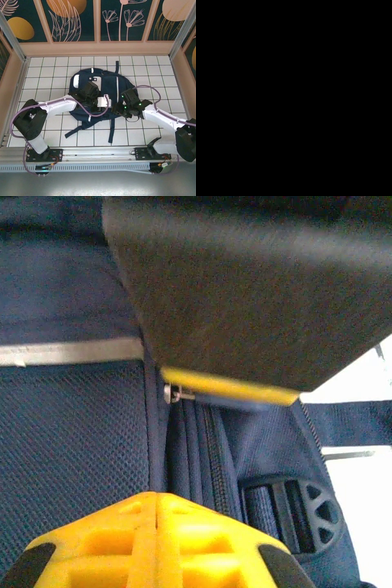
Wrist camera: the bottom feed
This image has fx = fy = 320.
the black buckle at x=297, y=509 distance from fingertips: 6.4 cm.
